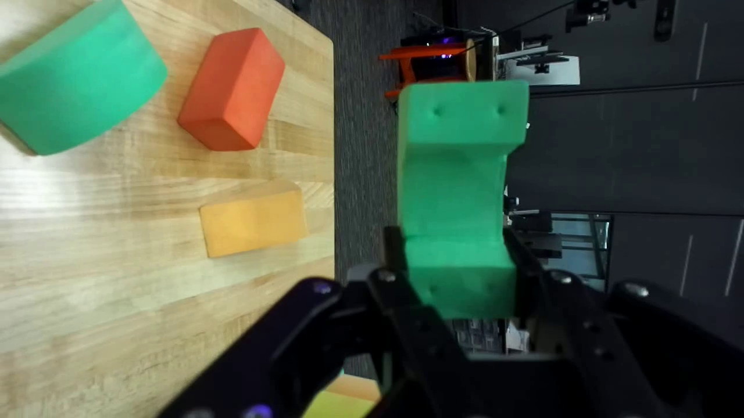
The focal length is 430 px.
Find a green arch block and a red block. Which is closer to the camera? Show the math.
Green arch block: pixel (459, 191), depth ≈ 15.1 cm
Red block: pixel (232, 90), depth ≈ 25.8 cm
Comparison: 15.1 < 25.8
Closer: green arch block
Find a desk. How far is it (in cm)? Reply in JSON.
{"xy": [116, 324], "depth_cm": 23.1}
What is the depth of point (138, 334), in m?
0.24
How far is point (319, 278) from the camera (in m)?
0.12
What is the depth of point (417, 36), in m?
3.53
